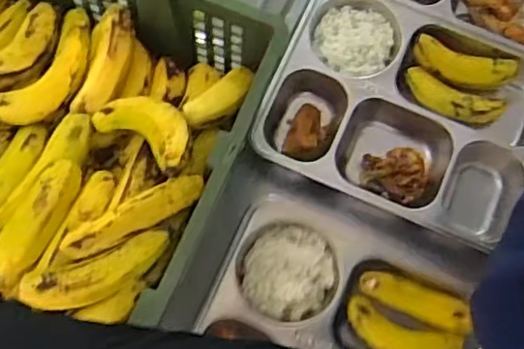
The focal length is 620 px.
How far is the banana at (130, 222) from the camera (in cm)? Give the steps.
Endpoints: (60, 252), (204, 180)
Real size ~ 11.7 cm
Size in pixels = sqrt((204 - 60)**2 + (252 - 180)**2) = 161 px
Depth = focal length * real size / size in pixels = 620 * 11.7 / 161 = 45.1 cm
